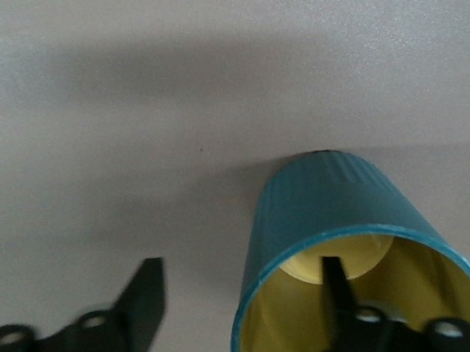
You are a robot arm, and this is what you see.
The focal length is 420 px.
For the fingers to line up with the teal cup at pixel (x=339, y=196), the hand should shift 3 cm right.
